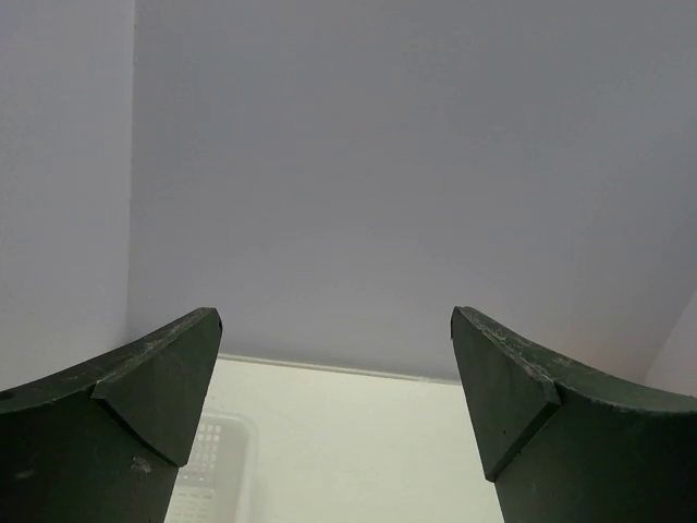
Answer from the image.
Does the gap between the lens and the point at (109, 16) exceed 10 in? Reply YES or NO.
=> YES
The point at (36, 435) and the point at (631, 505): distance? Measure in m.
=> 0.088 m
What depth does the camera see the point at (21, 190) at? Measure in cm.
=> 42.5 cm
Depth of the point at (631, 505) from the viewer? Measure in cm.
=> 6.0 cm
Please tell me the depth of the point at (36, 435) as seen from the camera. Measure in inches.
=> 2.5 in
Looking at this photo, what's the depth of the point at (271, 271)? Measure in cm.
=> 80.5 cm
